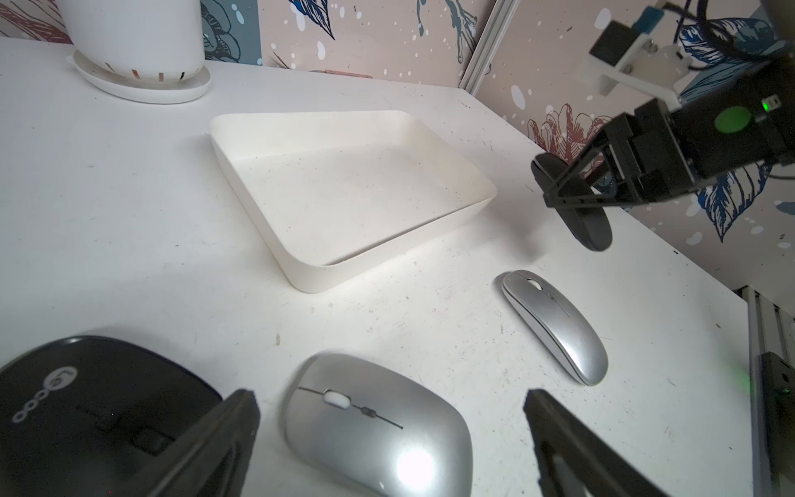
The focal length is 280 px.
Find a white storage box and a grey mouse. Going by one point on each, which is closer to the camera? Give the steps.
White storage box: at (352, 185), depth ≈ 31.5 cm
Grey mouse: at (371, 427), depth ≈ 14.8 cm
Depths: 14.8 < 31.5
Closer to the camera: grey mouse
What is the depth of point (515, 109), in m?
0.756
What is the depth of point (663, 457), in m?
0.223
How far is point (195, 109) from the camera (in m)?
0.318
